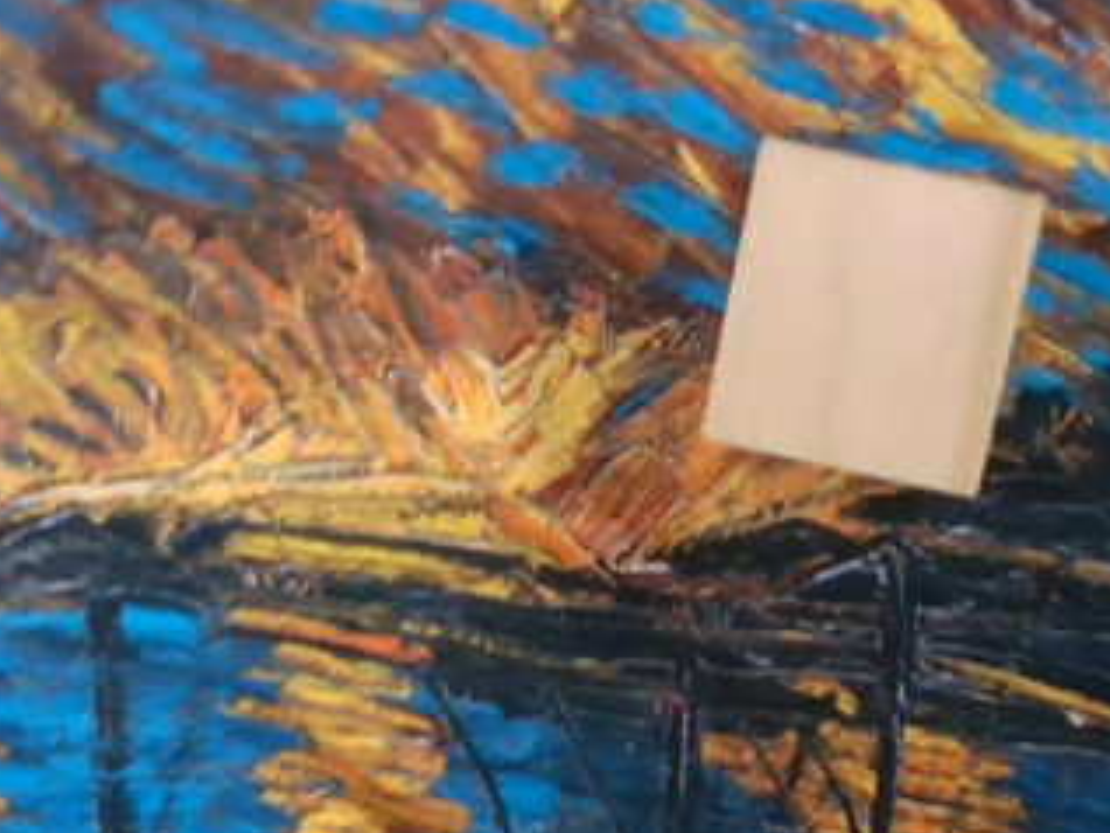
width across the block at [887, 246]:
5.9 cm
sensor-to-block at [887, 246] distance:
32.7 cm
